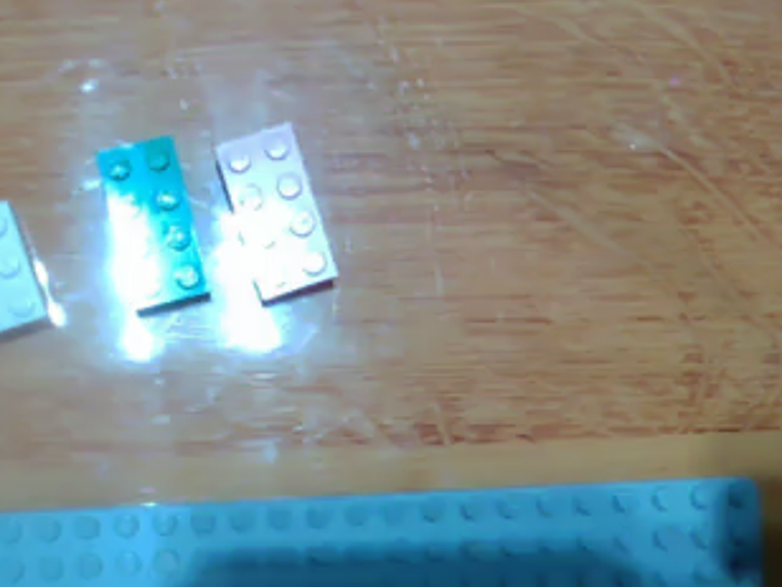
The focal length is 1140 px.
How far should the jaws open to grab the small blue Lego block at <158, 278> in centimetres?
1.6 centimetres.

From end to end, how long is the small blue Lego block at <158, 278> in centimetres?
3.2 centimetres.

